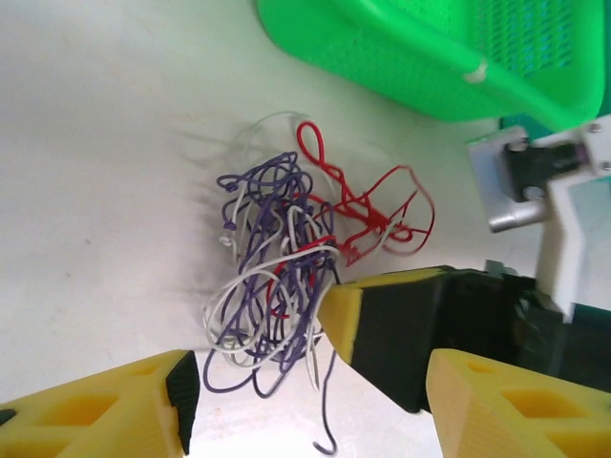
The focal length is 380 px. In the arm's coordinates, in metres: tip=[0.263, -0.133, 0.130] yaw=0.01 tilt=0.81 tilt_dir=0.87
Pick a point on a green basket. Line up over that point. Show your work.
Green basket: pixel (454, 59)
Where the gripper would land: (182, 325)
Error right in the picture ~ 0.092 m
Error up in the picture ~ 0.121 m
Picture right, in the arm's axes = (cos(yaw), sin(yaw)) = (cos(0.01), sin(0.01)) = (1.000, 0.010)
Picture up, in the arm's axes = (-sin(yaw), cos(yaw)) = (-0.010, 1.000)
Move = error right * picture right + error up * picture up = 0.092 * (1.000, 0.010) + 0.121 * (-0.010, 1.000) = (0.091, 0.122) m
Goal = tip + move = (0.263, -0.133) + (0.091, 0.122) = (0.354, -0.011) m
Length of the move = sqrt(0.091**2 + 0.122**2) = 0.152 m
Lined up already (within 0.02 m)? 0.152 >= 0.02, so no
